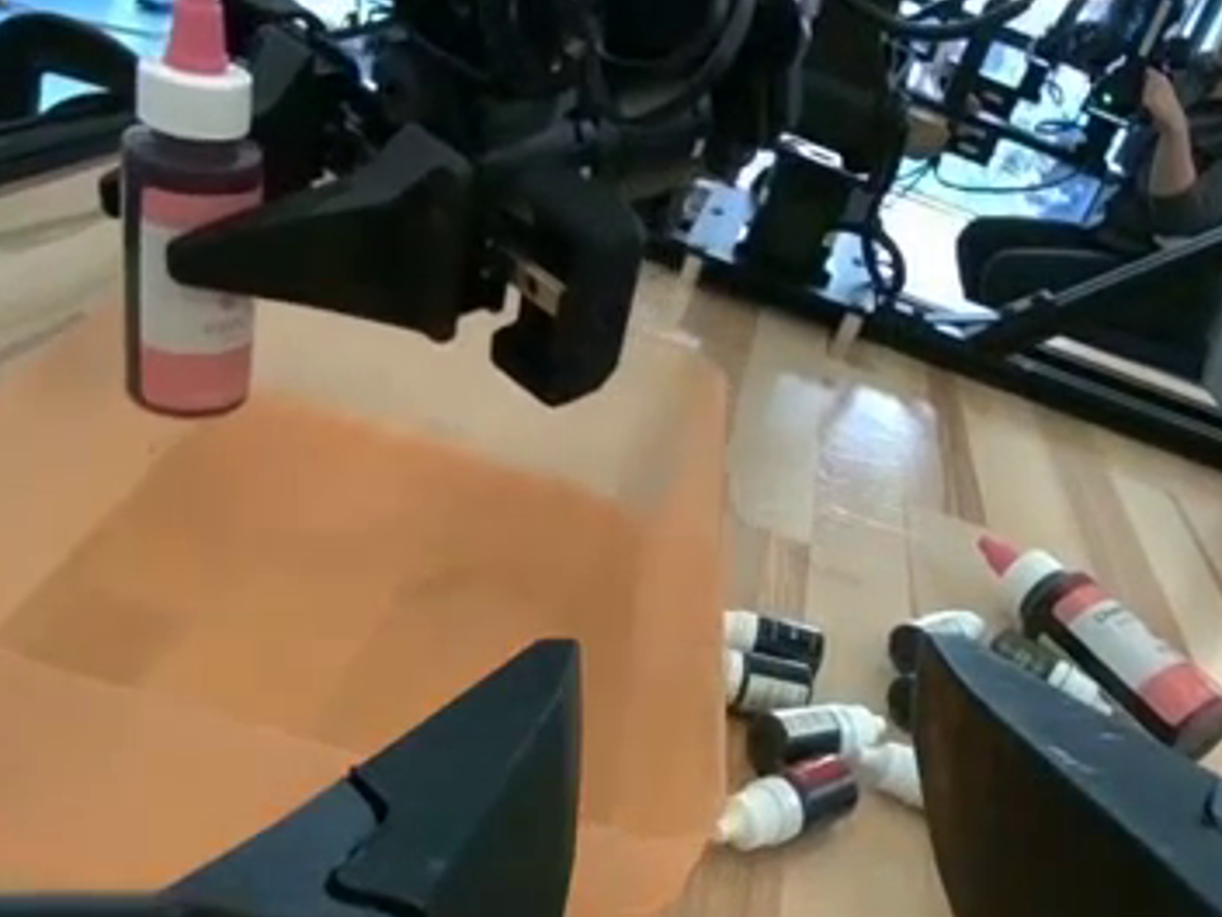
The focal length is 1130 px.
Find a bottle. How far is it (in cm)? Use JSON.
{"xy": [185, 151], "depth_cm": 28.6}
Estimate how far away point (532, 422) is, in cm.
44.7
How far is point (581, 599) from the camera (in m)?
0.386
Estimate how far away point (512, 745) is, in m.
0.081
